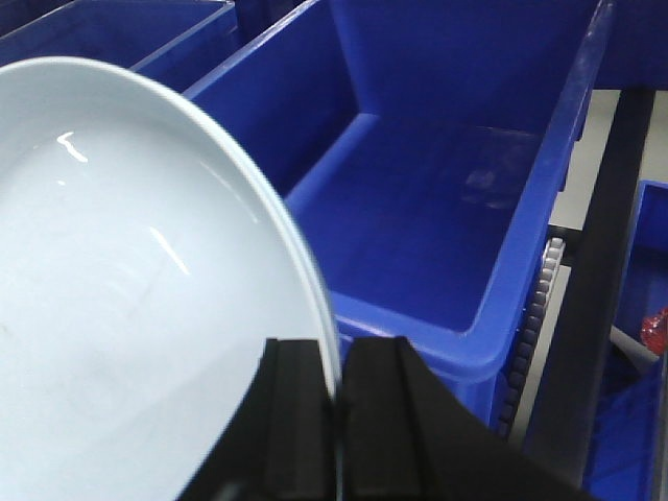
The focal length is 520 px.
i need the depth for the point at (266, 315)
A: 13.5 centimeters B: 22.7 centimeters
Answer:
A
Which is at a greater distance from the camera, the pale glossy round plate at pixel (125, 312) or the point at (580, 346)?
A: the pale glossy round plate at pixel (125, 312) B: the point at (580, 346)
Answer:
B
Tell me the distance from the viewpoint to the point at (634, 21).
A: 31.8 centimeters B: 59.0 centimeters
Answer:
B
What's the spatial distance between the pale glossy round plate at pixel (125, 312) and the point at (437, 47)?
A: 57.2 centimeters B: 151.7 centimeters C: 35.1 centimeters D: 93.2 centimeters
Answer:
A
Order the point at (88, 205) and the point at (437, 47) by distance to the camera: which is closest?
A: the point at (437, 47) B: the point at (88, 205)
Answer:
B
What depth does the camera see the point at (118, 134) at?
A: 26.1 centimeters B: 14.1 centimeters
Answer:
B
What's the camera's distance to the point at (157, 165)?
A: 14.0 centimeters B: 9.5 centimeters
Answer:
A
